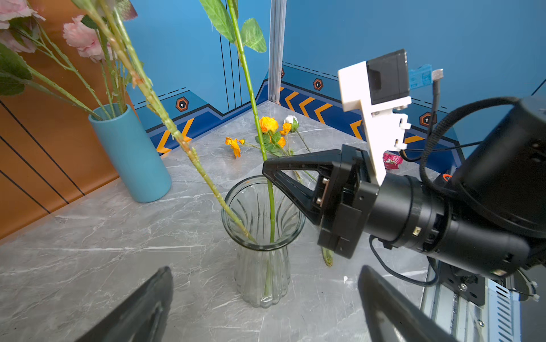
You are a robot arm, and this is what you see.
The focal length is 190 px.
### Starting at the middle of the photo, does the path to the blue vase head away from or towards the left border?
towards

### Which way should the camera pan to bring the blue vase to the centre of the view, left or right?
left

